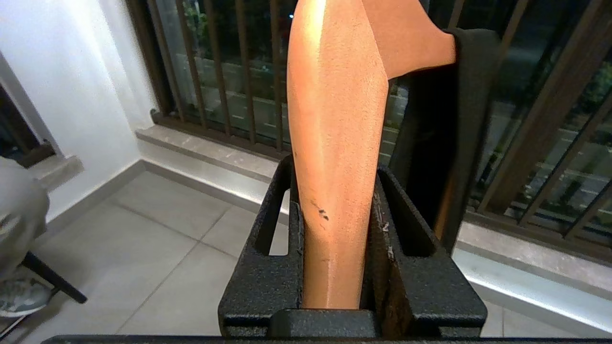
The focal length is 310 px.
Q: How much distance separates the camera from the surface at (562, 81)? In metres, please. Return JSON.
A: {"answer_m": 0.74}
Q: Say the depth of the surface at (557, 103). In metres, please. Return JSON.
A: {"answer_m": 0.78}
Q: Between the surface at (157, 111) and the surface at (202, 259), what's closest to the camera? Return JSON.
A: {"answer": "surface at (202, 259)"}
Q: Work out how far the surface at (78, 47) is from the camera's viewpoint. In metres, please. Return JSON.
A: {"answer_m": 1.23}
